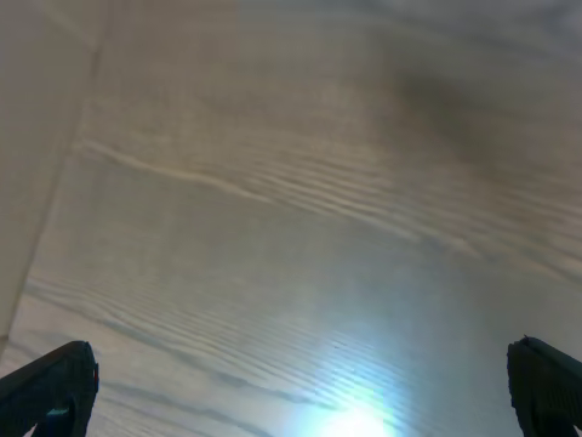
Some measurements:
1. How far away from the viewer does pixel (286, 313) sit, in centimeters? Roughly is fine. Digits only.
42
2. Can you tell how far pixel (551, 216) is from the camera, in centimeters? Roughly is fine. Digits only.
36
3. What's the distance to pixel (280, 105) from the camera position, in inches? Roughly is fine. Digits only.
18
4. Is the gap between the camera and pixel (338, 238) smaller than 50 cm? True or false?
true
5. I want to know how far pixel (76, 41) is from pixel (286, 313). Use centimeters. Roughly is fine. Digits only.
43
